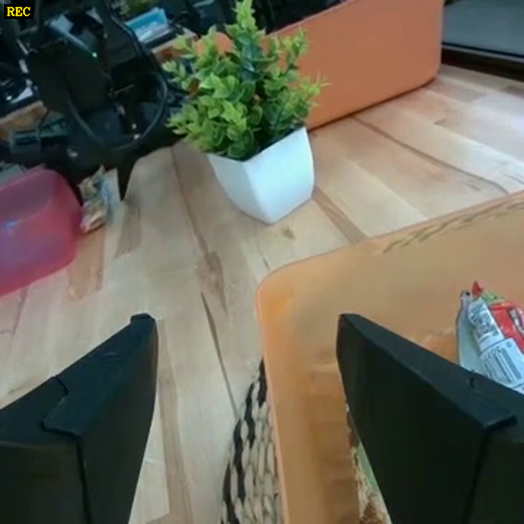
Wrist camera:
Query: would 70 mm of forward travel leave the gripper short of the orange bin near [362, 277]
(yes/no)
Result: yes
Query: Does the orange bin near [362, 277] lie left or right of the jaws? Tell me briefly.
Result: It's right for the orange bin near [362, 277].
